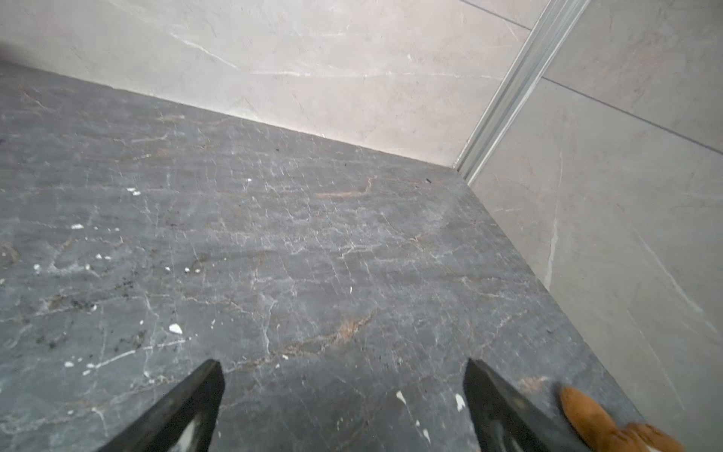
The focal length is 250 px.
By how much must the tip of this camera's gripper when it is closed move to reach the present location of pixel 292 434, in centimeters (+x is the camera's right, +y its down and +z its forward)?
(-3.4, 6.5, 5.6)

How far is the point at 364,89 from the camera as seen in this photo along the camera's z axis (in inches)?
16.27

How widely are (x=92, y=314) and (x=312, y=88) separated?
1.219 feet

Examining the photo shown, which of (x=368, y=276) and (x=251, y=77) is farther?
(x=251, y=77)

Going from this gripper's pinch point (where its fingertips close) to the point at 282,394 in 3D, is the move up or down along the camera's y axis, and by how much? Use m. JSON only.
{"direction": "down", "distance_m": 0.051}

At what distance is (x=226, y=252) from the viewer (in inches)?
8.84

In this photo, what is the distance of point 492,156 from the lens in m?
0.494

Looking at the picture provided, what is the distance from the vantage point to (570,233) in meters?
0.353

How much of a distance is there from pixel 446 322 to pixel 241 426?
18.3cm

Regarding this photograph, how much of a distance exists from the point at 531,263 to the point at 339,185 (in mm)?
321

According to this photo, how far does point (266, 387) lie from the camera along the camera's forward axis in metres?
0.164

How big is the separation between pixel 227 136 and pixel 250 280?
23.6 centimetres

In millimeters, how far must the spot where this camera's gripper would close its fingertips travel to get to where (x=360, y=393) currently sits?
102

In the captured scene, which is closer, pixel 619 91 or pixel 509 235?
pixel 619 91

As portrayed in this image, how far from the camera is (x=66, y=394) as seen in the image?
135mm

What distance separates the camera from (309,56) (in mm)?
382

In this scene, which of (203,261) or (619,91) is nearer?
(203,261)

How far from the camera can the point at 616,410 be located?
0.228m

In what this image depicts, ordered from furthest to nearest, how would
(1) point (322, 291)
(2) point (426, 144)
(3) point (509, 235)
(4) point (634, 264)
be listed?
(2) point (426, 144) > (3) point (509, 235) > (4) point (634, 264) > (1) point (322, 291)

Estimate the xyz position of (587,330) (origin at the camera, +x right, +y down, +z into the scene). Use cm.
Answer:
(29.8, 12.1, 31.6)

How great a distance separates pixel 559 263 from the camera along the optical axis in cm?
36.0

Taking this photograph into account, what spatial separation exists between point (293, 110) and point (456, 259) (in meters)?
0.331

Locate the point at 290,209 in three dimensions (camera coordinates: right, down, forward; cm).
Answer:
(-6.7, -1.8, 28.8)

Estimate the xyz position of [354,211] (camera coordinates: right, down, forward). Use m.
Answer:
(0.006, -0.017, 0.319)

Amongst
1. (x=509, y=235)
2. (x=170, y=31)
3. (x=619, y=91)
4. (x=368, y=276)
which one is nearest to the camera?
(x=368, y=276)

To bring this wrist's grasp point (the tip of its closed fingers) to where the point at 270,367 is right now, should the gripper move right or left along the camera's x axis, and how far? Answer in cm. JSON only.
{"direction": "left", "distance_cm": 5.4}
